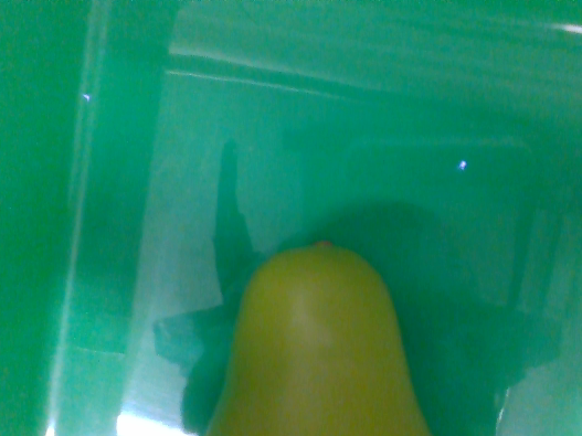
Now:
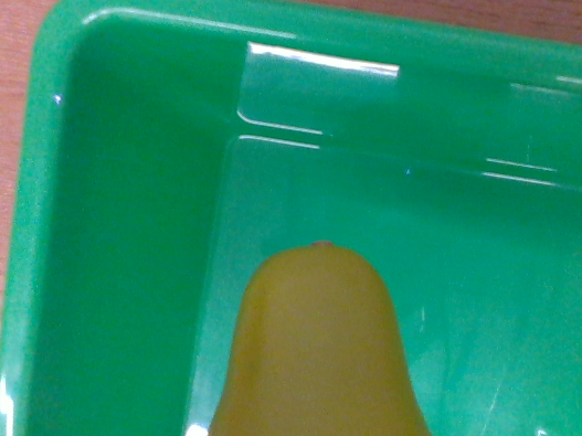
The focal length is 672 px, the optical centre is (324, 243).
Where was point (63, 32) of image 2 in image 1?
out of view
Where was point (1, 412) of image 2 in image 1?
out of view
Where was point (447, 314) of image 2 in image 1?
[551, 335]
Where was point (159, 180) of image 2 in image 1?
out of view
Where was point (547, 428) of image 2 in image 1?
out of view
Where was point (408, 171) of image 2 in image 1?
[476, 38]
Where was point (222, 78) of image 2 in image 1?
out of view
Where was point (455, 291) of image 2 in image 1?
[568, 291]
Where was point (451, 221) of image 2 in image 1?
[564, 144]
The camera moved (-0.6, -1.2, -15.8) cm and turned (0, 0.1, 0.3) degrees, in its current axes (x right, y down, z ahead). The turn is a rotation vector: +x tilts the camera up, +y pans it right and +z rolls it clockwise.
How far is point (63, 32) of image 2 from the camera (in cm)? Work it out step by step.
Match in image 1: out of view, so can't triangulate
Depth ≈ 17.7 cm
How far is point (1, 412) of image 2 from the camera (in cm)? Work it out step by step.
Match in image 1: out of view, so can't triangulate
Depth ≈ 19.5 cm
